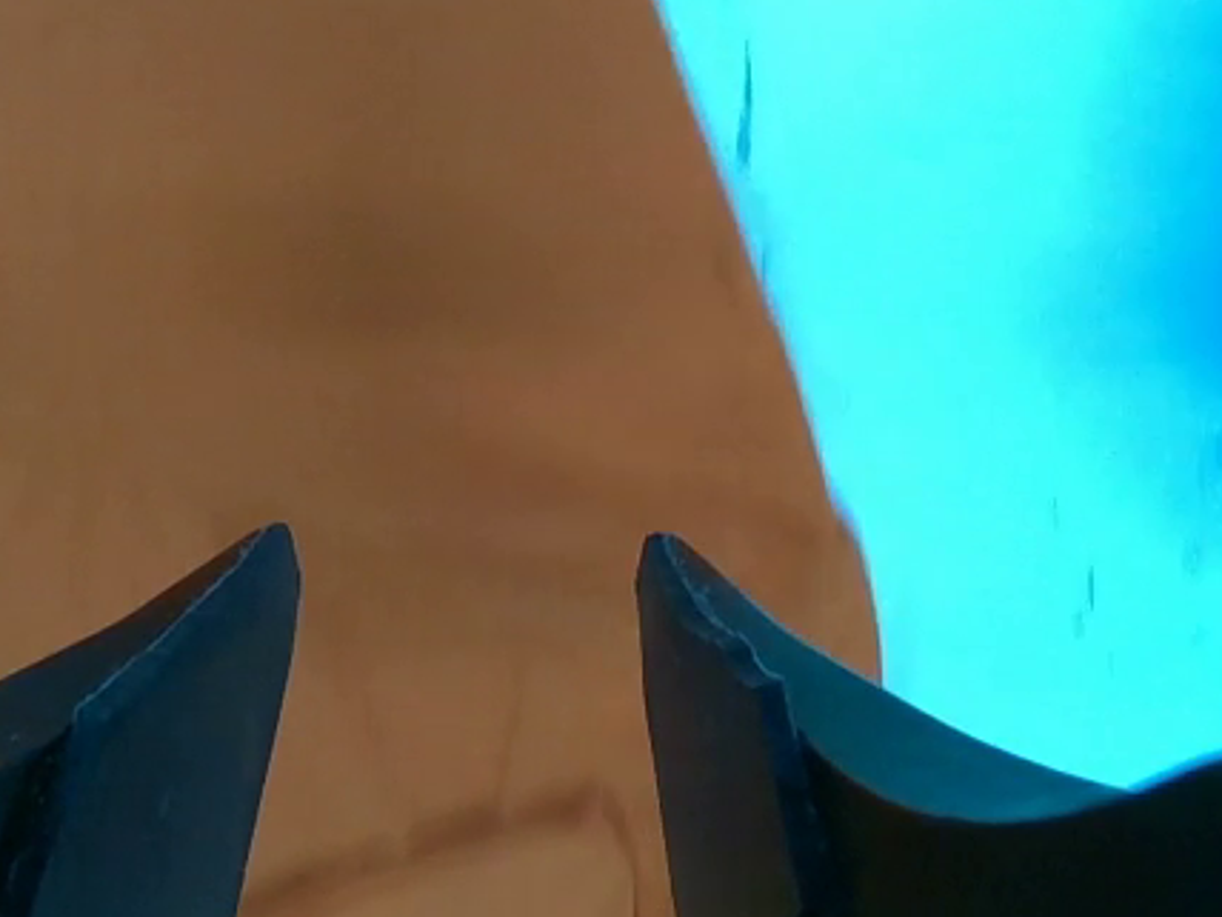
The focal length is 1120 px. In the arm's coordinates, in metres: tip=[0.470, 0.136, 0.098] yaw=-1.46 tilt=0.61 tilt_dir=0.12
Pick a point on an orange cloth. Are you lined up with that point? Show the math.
Orange cloth: at (246, 172)
Where the gripper would land if lowered straight down: (484, 408)
Offset right in the image ~ -0.044 m
Offset up in the image ~ 0.046 m
Image right, in the arm's axes = (cos(yaw), sin(yaw)) = (cos(-1.46), sin(-1.46)) = (0.111, -0.994)
Image up, in the arm's axes = (-sin(yaw), cos(yaw)) = (0.994, 0.111)
Move = offset right * image right + offset up * image up = -0.044 * (0.111, -0.994) + 0.046 * (0.994, 0.111) = (0.041, 0.049) m
Goal = tip + move = (0.470, 0.136) + (0.041, 0.049) = (0.511, 0.185) m
Length of the move = sqrt(0.041**2 + 0.049**2) = 0.064 m
Lined up (within 0.02 m)? 0.064 >= 0.02, so no
